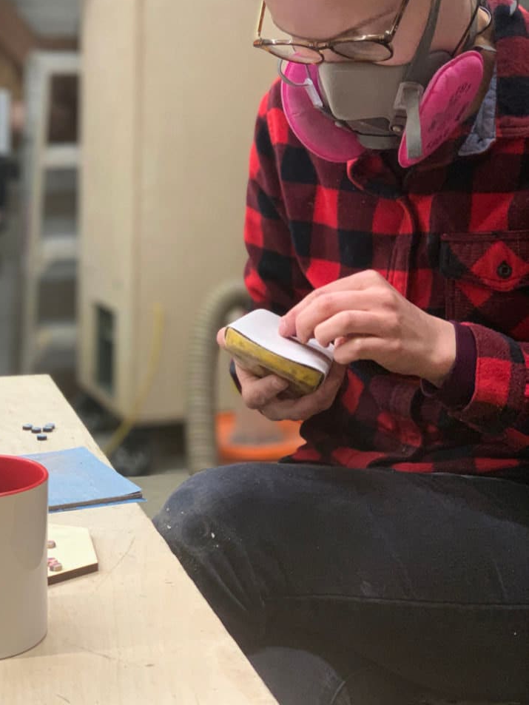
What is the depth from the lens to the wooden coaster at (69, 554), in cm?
67.3
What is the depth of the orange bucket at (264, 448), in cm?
242.0
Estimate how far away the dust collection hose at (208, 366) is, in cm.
207.8
